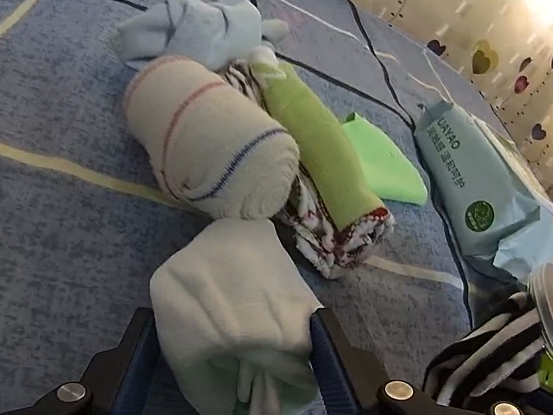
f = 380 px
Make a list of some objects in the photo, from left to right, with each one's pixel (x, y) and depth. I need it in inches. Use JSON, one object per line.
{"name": "white rolled towel", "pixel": [210, 147], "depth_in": 5.0}
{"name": "bright green cloth", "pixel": [332, 162], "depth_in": 5.8}
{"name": "bright green cloth", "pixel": [386, 170], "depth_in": 9.0}

